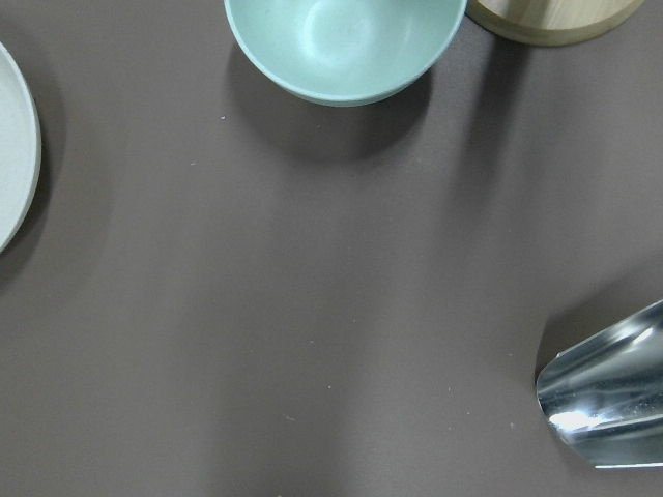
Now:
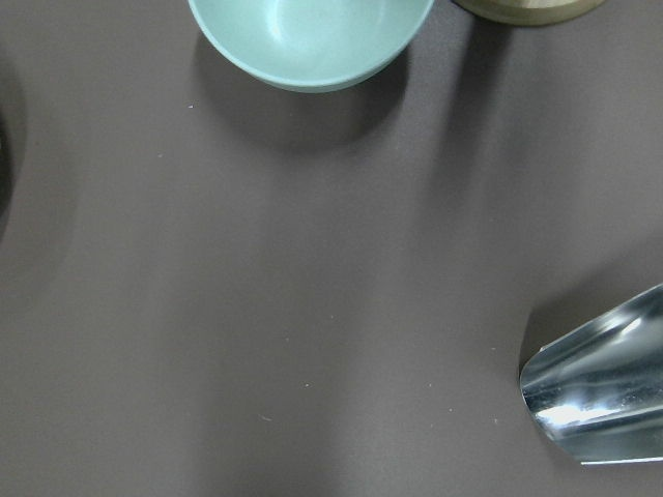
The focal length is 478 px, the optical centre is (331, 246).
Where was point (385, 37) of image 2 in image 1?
[411, 55]
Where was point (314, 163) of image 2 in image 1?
[340, 173]
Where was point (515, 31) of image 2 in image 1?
[534, 51]
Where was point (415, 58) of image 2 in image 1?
[438, 75]
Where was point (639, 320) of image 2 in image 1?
[651, 330]
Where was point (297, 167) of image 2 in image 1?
[324, 176]
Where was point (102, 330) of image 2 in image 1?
[133, 329]
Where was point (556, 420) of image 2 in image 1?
[567, 426]
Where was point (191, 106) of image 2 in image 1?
[223, 116]
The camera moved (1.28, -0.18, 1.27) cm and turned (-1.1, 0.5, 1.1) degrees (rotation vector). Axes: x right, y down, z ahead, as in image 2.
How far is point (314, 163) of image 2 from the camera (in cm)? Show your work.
Same point in image 1: (340, 173)
Lens distortion: small
Corrected for the turn = (340, 173) rotated by (1.1, -0.5, -1.1) degrees = (334, 163)
Shift in x = 334 - 314 = 20 px
Pixels from centre = 334 - 331 = 3 px
Depth = (focal length · move right - pixels from centre · move ahead) / shift = (478 · 1.28 - 3 · 1.27) / 20 = (611.84 - 3.81) / 20 = 608.03 / 20 = 30.4 cm
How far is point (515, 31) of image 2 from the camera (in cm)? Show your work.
Same point in image 1: (534, 51)
Lens distortion: small
Corrected for the turn = (534, 51) rotated by (1.1, -0.5, -1.1) degrees = (527, 37)
Shift in x = 527 - 515 = 12 px
Pixels from centre = 527 - 331 = 196 px
Depth = (focal length · move right - pixels from centre · move ahead) / shift = (478 · 1.28 - 196 · 1.27) / 12 = (611.84 - 248.92) / 12 = 362.92 / 12 = 30.2 cm
